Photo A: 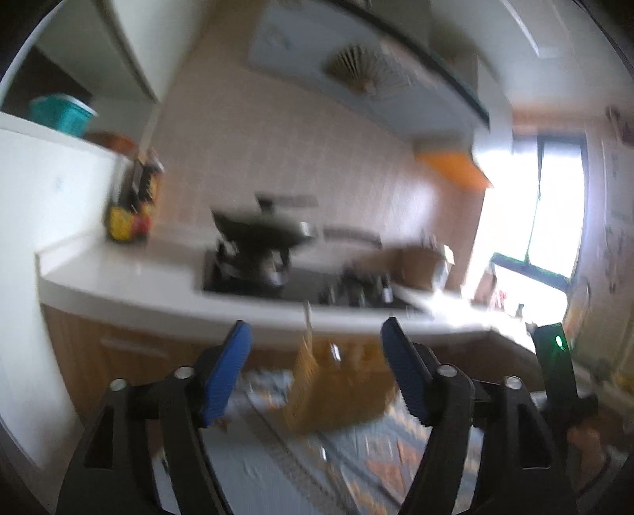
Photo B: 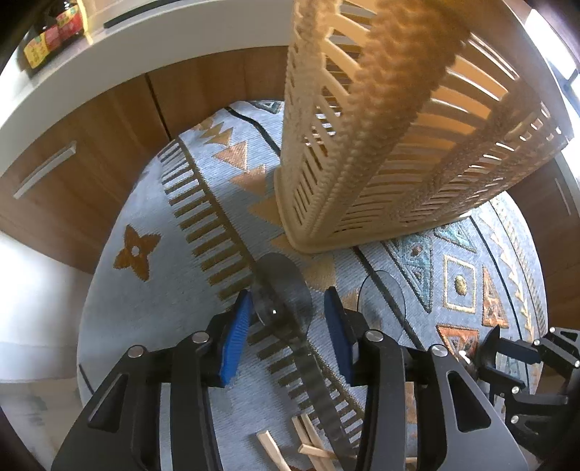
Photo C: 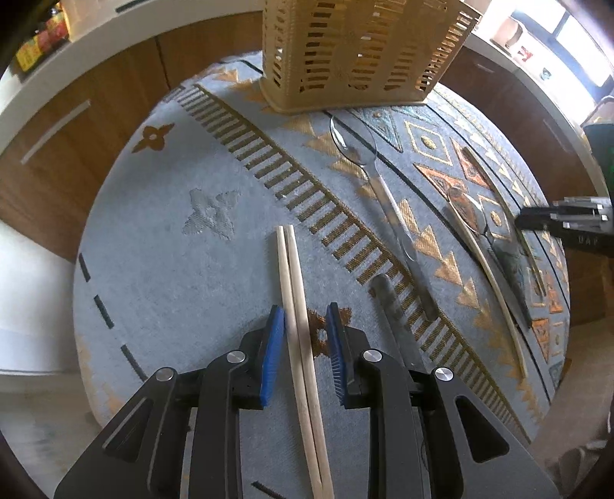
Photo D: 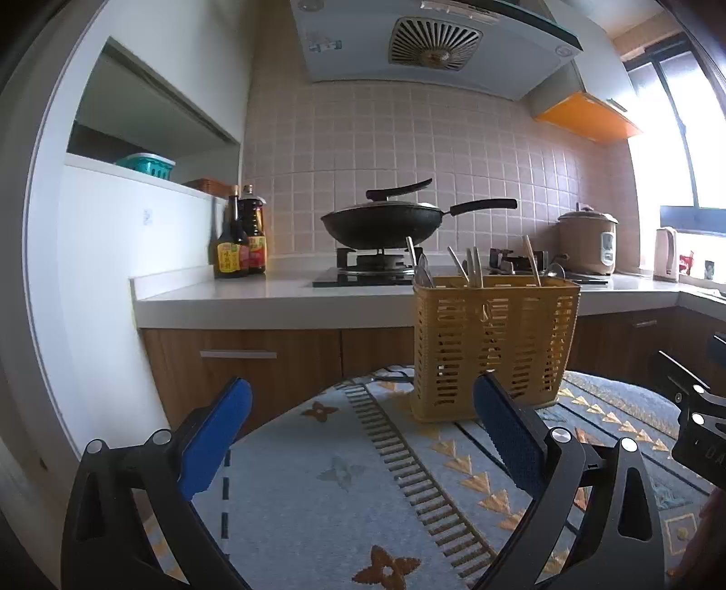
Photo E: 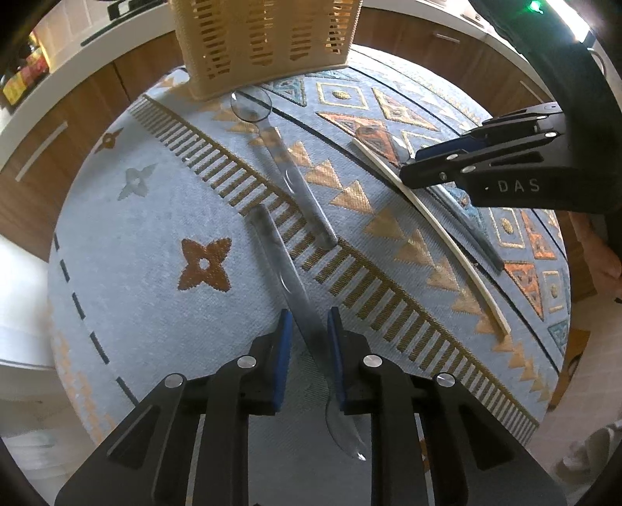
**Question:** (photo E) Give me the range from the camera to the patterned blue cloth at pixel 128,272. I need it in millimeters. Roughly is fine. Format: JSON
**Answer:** {"estimate_mm": 128}

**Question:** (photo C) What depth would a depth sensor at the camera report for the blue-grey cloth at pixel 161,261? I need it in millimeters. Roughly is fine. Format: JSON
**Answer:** {"estimate_mm": 127}

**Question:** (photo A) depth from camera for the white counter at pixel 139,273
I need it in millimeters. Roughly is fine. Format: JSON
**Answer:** {"estimate_mm": 413}

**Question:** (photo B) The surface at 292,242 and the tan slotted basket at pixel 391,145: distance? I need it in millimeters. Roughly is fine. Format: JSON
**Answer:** {"estimate_mm": 95}

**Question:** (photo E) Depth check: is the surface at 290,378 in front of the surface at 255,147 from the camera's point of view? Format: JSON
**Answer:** {"estimate": true}

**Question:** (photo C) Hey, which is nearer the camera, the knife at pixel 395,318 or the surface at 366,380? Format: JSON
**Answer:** {"estimate": "surface at 366,380"}

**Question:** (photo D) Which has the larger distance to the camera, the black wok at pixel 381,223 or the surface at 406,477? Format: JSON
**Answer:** {"estimate": "black wok at pixel 381,223"}

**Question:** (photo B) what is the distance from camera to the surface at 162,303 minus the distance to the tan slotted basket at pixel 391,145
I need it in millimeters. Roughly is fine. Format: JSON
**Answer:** {"estimate_mm": 70}

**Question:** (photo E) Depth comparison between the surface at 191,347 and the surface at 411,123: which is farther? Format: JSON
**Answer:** {"estimate": "surface at 411,123"}

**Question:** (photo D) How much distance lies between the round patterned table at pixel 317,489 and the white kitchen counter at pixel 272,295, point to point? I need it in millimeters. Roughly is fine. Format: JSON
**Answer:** {"estimate_mm": 295}

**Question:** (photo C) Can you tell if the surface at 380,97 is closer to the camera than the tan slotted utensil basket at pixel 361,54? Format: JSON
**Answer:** {"estimate": false}

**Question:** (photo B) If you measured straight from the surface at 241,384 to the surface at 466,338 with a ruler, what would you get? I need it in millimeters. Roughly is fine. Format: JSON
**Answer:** {"estimate_mm": 178}

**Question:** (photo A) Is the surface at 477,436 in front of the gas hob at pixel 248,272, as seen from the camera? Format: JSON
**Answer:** {"estimate": true}

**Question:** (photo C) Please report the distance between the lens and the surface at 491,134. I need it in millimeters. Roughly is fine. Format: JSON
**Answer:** {"estimate_mm": 229}

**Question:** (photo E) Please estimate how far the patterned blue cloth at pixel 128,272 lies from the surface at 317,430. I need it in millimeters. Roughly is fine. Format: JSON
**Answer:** {"estimate_mm": 156}

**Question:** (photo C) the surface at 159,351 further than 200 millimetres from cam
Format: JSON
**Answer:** {"estimate": false}

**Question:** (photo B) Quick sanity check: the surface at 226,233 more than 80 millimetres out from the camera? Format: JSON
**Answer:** {"estimate": true}

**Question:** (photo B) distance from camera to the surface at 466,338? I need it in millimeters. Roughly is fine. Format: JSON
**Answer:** {"estimate_mm": 130}

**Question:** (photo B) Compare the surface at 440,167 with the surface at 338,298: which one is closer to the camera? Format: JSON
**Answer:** {"estimate": "surface at 440,167"}

